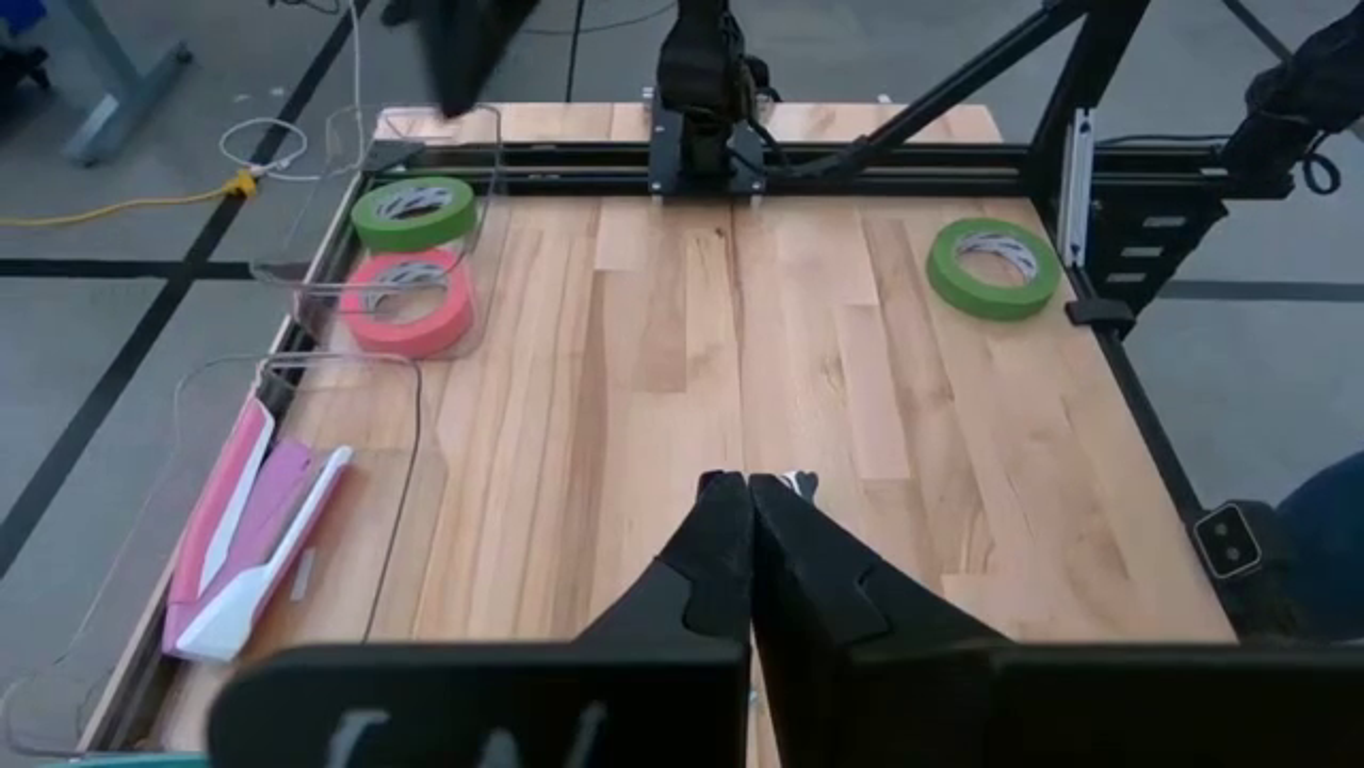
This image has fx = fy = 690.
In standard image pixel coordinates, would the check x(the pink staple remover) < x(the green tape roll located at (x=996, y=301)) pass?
yes
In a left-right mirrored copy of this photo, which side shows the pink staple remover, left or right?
right
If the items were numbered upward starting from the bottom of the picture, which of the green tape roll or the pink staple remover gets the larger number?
the green tape roll
